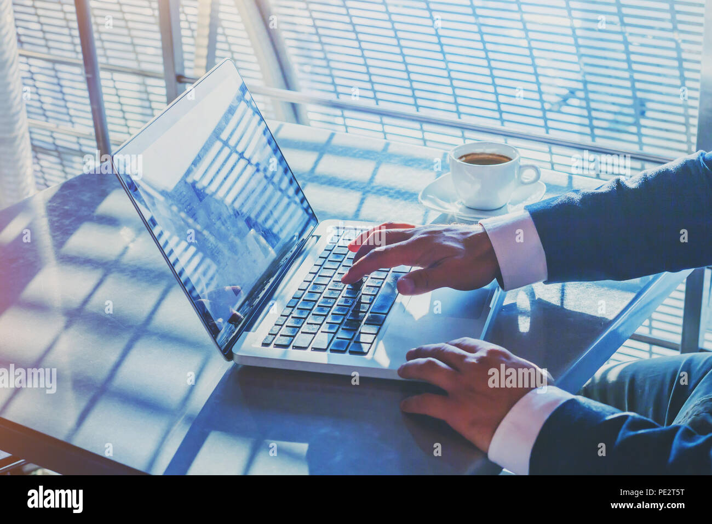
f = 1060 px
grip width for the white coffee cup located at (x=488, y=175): 0.078 metres.
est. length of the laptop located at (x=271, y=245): 0.341 metres.
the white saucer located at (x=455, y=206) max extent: 0.147 metres.
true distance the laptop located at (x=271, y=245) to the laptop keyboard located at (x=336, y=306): 0.111 metres.
